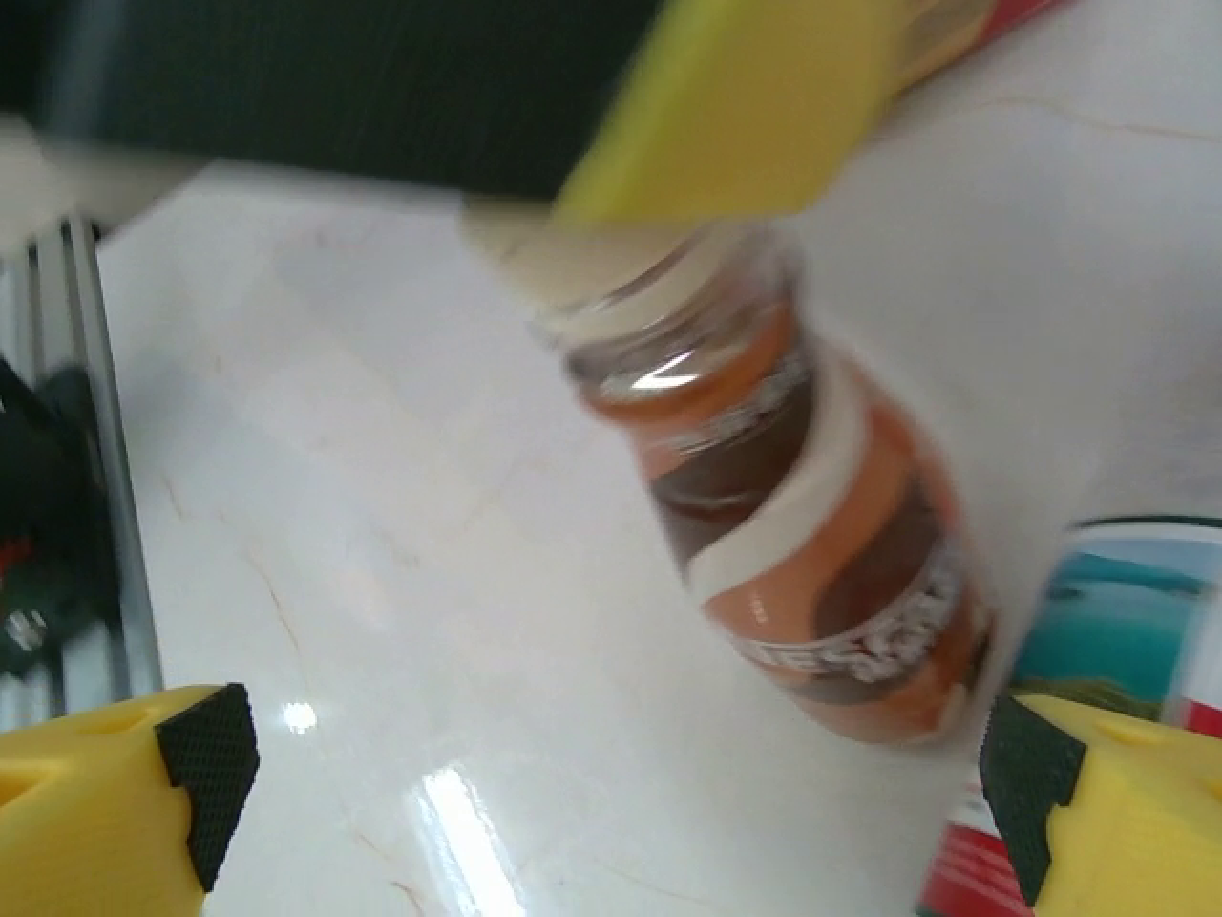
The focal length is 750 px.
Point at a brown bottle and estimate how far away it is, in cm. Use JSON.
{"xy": [808, 507], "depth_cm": 11.6}
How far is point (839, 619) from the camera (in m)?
0.130
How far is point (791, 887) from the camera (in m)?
0.183
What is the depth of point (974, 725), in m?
0.187
